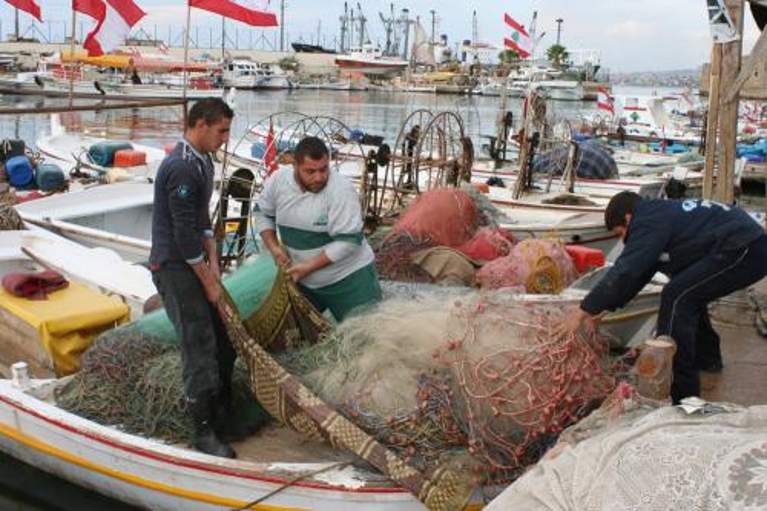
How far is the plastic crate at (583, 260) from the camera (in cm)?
695.9
